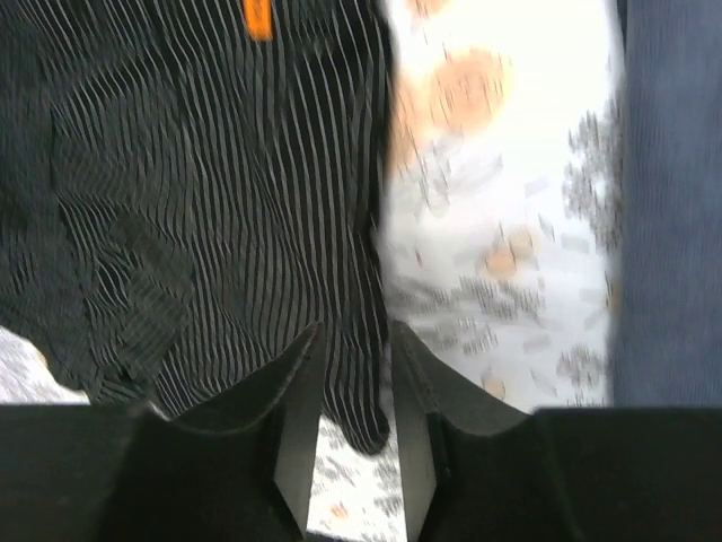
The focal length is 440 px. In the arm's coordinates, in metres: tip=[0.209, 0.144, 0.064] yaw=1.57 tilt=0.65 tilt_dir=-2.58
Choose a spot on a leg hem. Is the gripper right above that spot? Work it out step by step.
Leg hem: at (367, 374)
Spot straight below the gripper: (405, 281)
Error right in the picture ~ -0.016 m
Error up in the picture ~ -0.048 m
Picture right, in the arm's axes = (cos(yaw), sin(yaw)) = (cos(1.57), sin(1.57)) = (0.001, 1.000)
Picture up, in the arm's axes = (-sin(yaw), cos(yaw)) = (-1.000, 0.001)
Move = error right * picture right + error up * picture up = -0.016 * (0.001, 1.000) + (-0.048) * (-1.000, 0.001) = (0.048, -0.016) m
Goal = tip + move = (0.209, 0.144) + (0.048, -0.016) = (0.257, 0.128) m
Distance to move = sqrt(0.048**2 + (-0.016)**2) = 0.051 m
Lined up (within 0.02 m)? 0.051 >= 0.02, so no
